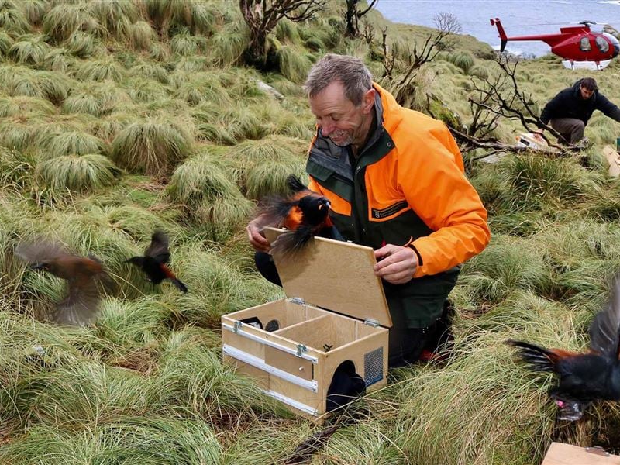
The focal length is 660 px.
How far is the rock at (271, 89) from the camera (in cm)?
950.0
